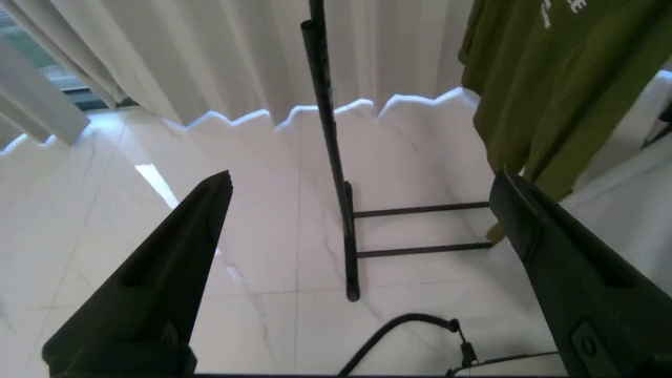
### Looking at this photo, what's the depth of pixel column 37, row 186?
Around 1.37 m.

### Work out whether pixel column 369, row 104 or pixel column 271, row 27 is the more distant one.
Pixel column 369, row 104.

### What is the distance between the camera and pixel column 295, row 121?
Around 1.44 m.

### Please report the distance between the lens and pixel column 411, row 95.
Around 1.40 m.

